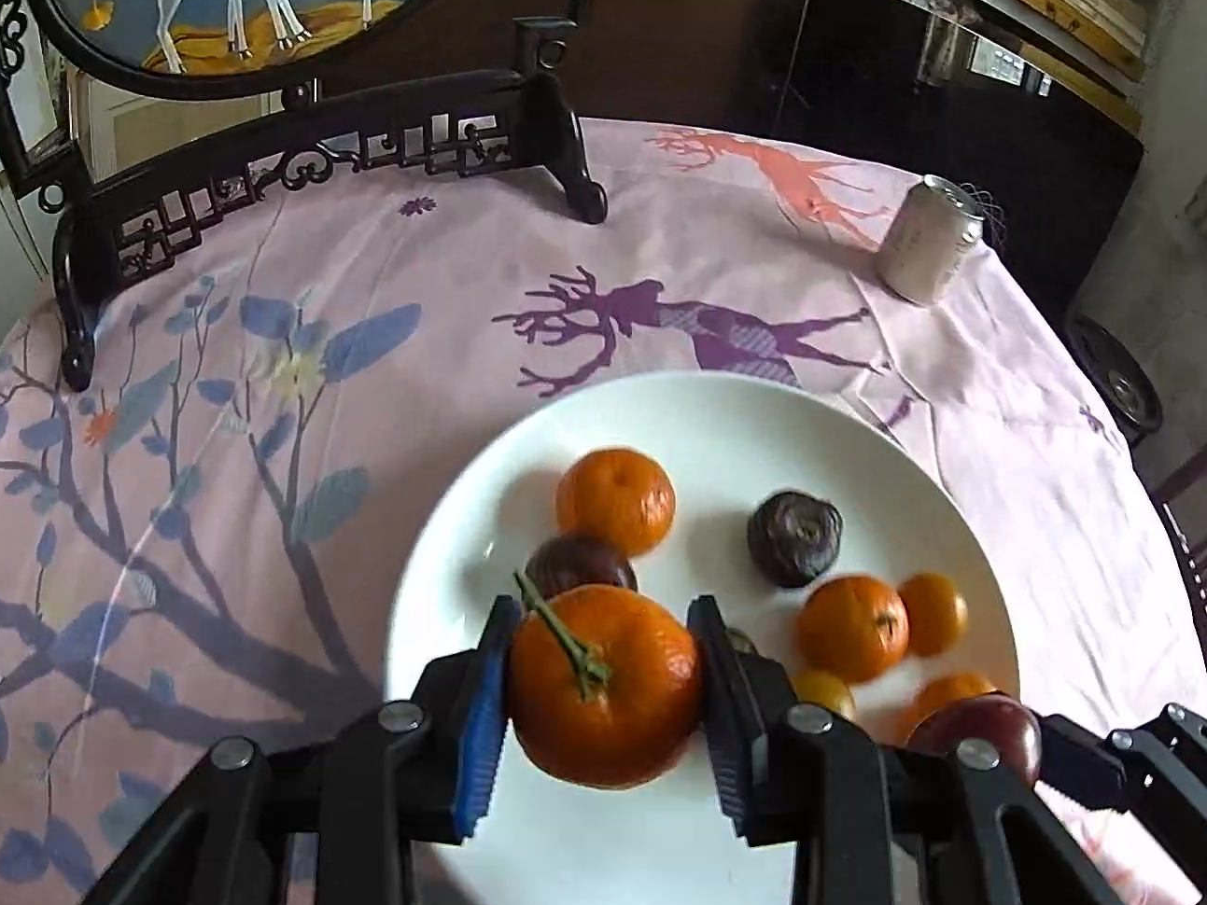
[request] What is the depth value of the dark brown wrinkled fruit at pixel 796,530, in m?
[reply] 0.220m.
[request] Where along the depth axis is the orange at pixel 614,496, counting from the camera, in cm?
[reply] 20.3cm.
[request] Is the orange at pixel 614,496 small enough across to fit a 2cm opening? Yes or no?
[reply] No.
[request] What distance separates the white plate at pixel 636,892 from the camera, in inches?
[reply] 6.1in.
